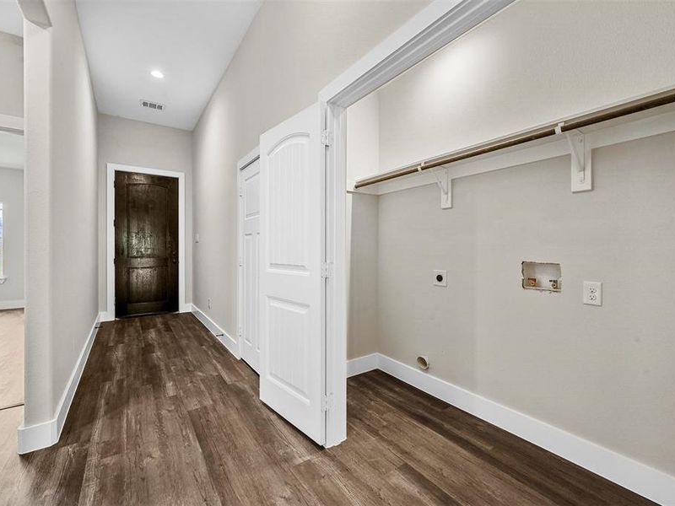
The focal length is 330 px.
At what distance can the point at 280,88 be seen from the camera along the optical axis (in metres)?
2.61

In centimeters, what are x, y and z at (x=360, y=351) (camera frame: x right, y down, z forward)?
(22, 91, 303)

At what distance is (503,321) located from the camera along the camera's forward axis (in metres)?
2.05

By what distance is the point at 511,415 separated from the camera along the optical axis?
1.99 meters

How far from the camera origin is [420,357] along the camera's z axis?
2.64 meters

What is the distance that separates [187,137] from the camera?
581cm

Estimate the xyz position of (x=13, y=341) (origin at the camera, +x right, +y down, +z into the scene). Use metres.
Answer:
(-3.79, 1.03, 4.01)

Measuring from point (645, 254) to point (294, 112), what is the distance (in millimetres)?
2215

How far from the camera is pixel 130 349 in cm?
375

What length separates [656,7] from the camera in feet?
4.48

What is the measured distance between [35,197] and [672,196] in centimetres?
315

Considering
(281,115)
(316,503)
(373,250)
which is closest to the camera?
(316,503)

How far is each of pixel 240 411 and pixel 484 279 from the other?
192 cm

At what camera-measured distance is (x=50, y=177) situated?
1.93 meters

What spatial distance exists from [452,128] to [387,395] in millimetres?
2088

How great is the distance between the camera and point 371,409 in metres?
2.33

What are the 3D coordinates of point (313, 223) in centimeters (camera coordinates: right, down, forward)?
(-14, -18, 193)

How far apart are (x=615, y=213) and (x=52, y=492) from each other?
298cm

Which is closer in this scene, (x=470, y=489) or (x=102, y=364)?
(x=470, y=489)

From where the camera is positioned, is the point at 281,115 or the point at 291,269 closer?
the point at 291,269

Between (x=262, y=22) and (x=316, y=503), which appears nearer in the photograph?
(x=316, y=503)

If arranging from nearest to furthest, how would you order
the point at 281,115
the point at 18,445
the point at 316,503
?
the point at 316,503 < the point at 18,445 < the point at 281,115

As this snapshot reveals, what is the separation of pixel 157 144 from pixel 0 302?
3.97 m
